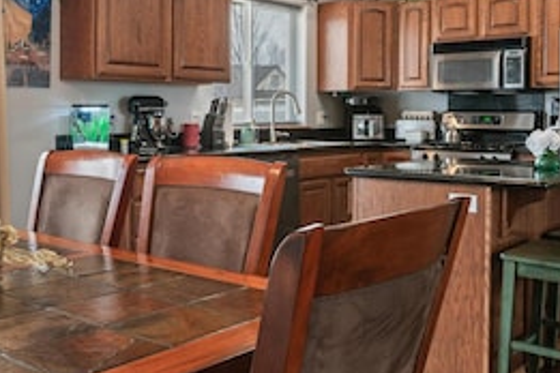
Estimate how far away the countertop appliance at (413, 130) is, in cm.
604.3
